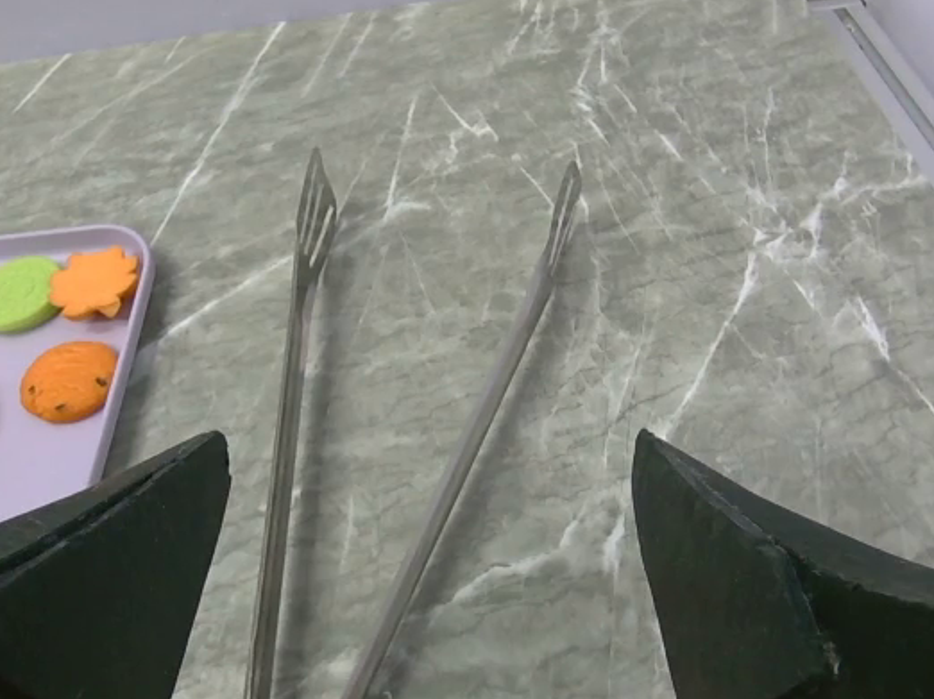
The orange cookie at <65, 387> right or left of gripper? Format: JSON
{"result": "left"}
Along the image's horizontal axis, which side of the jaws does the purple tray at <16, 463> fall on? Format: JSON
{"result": "left"}
